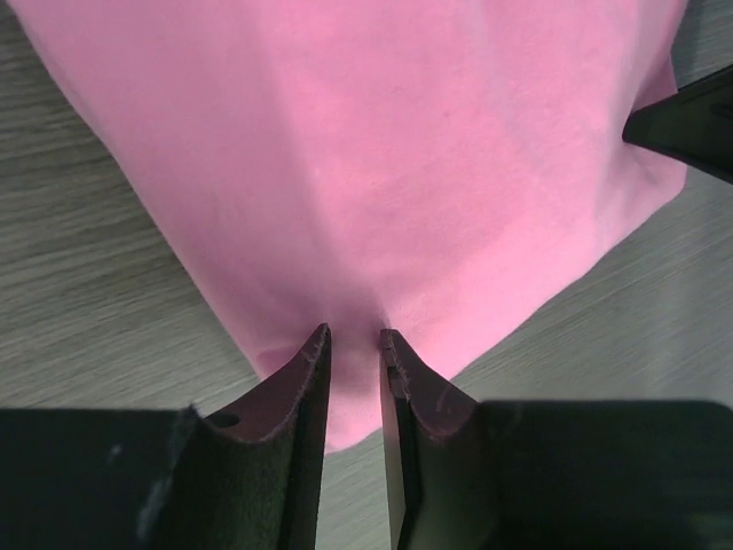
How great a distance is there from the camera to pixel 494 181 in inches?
7.23

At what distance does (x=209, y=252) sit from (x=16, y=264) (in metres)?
0.056

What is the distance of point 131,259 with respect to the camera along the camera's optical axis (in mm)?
148

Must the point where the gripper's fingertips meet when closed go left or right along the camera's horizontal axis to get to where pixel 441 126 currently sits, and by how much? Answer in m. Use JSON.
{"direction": "right", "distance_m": 0.031}

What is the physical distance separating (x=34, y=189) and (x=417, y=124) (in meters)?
0.123

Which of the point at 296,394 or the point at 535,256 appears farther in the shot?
the point at 535,256

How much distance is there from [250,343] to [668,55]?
0.760 ft

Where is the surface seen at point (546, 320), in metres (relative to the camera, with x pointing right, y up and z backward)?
(0.104, -0.025, -0.260)

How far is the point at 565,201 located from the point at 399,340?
0.123 metres

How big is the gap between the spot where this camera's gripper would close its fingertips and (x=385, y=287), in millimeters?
31

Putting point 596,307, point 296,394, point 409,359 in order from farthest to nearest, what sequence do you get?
point 596,307
point 409,359
point 296,394

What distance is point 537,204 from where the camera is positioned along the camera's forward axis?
0.197 m

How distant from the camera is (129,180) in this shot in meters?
0.137

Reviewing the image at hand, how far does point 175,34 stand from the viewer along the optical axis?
0.120m

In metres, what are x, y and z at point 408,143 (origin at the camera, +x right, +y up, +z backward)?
(0.015, 0.048, -0.162)

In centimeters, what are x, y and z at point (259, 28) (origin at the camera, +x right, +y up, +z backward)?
(-3.1, 7.1, -12.7)

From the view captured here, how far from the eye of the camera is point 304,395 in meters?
0.087

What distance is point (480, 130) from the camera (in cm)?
17.3

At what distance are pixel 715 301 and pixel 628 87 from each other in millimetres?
238

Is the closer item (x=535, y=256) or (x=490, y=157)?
(x=490, y=157)

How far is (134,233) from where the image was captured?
0.146 meters

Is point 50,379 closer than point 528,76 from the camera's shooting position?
Yes

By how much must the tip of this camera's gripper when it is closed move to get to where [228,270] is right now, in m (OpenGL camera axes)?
(-0.044, 0.020, -0.003)

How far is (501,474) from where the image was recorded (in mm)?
34

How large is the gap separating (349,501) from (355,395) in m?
0.091

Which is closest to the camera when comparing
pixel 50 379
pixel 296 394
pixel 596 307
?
pixel 296 394

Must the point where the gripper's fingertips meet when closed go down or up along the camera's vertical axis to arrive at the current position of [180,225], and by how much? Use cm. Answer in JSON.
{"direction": "up", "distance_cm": 3.5}
